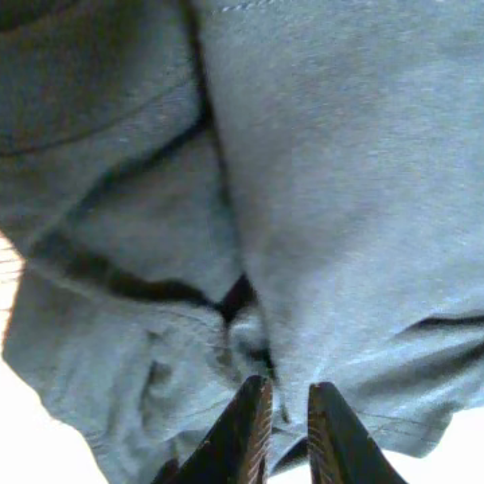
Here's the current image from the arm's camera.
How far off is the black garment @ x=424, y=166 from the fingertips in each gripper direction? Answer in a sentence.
You'd move 0.041 m to the right, 0.035 m up and 0.059 m forward.
